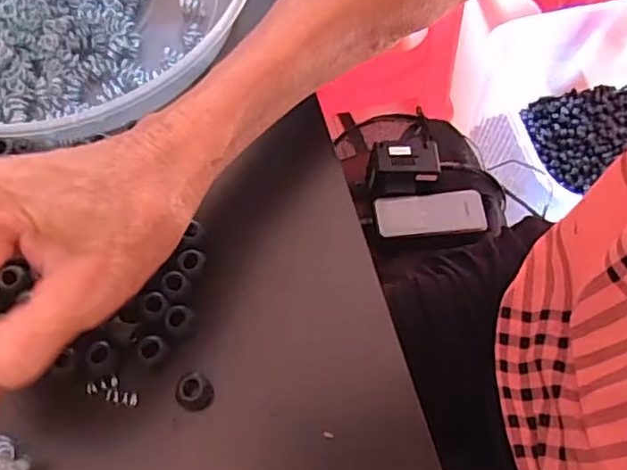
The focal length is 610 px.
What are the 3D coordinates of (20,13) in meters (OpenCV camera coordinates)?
(-0.163, -0.123, 0.341)

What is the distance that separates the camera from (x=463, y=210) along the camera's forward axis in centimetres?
74.0

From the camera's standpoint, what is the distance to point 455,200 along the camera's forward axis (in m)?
0.744

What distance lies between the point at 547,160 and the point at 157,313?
1068mm

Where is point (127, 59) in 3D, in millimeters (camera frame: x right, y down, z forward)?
(-106, -100, 350)

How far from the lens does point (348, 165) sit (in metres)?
0.823

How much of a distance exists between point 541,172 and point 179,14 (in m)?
0.653

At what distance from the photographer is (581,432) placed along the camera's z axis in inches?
14.80

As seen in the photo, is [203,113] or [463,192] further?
[463,192]

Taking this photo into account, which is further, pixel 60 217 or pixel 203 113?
pixel 203 113

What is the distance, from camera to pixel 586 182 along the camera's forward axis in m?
1.176

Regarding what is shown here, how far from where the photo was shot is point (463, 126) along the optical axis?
4.107 ft

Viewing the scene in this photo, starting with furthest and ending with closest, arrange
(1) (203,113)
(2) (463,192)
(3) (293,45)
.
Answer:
1. (2) (463,192)
2. (3) (293,45)
3. (1) (203,113)

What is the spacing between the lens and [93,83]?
0.347m

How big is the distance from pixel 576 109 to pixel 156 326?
1.160 meters

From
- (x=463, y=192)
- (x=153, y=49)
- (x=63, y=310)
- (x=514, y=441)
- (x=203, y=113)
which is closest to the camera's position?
(x=63, y=310)

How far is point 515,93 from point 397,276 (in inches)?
25.91

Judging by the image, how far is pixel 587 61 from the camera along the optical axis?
1.221 metres

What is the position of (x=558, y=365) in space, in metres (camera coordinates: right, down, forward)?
(0.165, 0.088, 0.413)

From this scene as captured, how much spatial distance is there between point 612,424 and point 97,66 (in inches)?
14.15

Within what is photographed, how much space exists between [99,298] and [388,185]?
1.837 ft

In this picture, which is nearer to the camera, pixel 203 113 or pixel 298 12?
pixel 203 113

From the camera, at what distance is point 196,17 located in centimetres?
36.9
